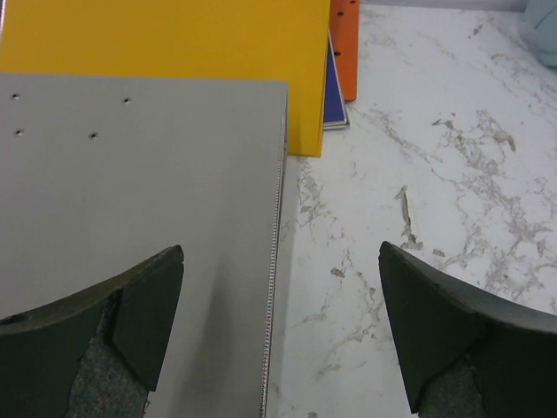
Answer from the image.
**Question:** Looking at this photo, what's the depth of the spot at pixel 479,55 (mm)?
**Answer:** around 409 millimetres

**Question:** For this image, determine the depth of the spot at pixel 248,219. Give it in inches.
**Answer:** around 8.3 inches

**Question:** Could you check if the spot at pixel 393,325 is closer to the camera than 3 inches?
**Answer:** no

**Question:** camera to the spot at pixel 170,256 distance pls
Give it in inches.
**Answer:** around 5.2 inches

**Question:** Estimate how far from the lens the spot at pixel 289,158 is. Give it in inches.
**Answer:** around 12.6 inches

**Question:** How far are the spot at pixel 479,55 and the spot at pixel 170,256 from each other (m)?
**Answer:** around 0.445 metres

